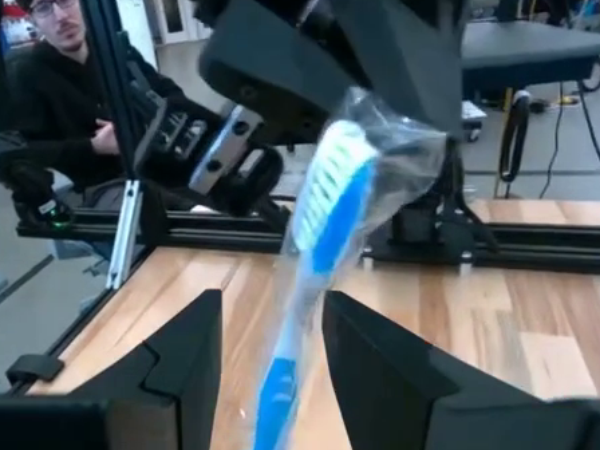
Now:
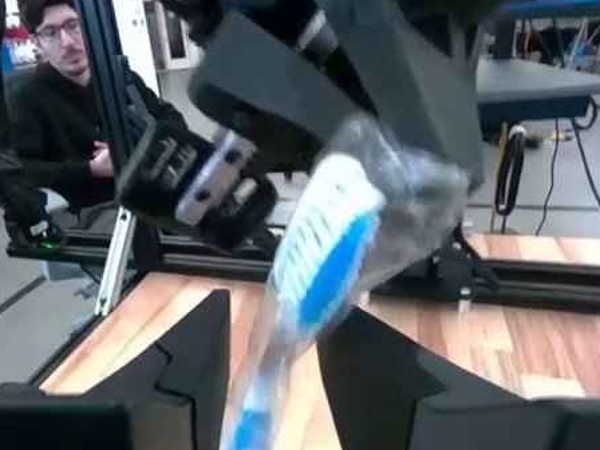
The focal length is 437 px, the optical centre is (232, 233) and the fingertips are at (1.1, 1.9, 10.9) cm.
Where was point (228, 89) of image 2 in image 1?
[235, 64]
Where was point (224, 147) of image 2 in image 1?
[232, 120]
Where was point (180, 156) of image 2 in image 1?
[190, 128]
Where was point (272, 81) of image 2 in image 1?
[275, 56]
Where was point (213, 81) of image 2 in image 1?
[221, 57]
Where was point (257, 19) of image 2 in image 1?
out of view
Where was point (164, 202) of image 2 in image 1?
[178, 173]
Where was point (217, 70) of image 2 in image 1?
[225, 47]
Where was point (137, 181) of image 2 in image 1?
[152, 153]
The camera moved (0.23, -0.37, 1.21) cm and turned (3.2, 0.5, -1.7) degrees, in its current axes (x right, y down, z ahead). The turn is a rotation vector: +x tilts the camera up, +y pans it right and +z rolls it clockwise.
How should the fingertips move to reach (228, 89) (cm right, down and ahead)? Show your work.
In image 1: (235, 64)
Lens distortion: small
Without the rotation = (235, 64) rotated by (-3.2, -0.5, 1.7) degrees = (236, 92)
Disparity in x = 236 - 228 = 8 px, too small to triangulate
Depth by eye ≈ 11.9 cm
Right of the camera = (x - centre x) · depth / focal length = (228 - 232) · 11.9 / 437 = -0.1 cm
Down from the camera = (y - centre y) · depth / focal length = (89 - 233) · 11.9 / 437 = -3.9 cm
From the fingertips = (right, down, depth) - fingertips = (-0.1, -3.9, 11.9) - (1.1, 1.9, 10.9) = (-1.2, -5.8, 1.0) cm
Would the fingertips close on that exact spot? no
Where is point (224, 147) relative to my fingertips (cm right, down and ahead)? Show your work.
In image 1: (232, 120)
Lens distortion: small
Without the rotation = (232, 120) rotated by (-3.2, -0.5, 1.7) degrees = (231, 146)
Disparity in x = 231 - 224 = 7 px, too small to triangulate
Depth by eye ≈ 15.7 cm
Right of the camera = (x - centre x) · depth / focal length = (224 - 232) · 15.7 / 437 = -0.3 cm
Down from the camera = (y - centre y) · depth / focal length = (147 - 233) · 15.7 / 437 = -3.1 cm
From the fingertips = (right, down, depth) - fingertips = (-0.3, -3.1, 15.7) - (1.1, 1.9, 10.9) = (-1.4, -5.0, 4.8) cm
Would the fingertips close on that exact spot? no
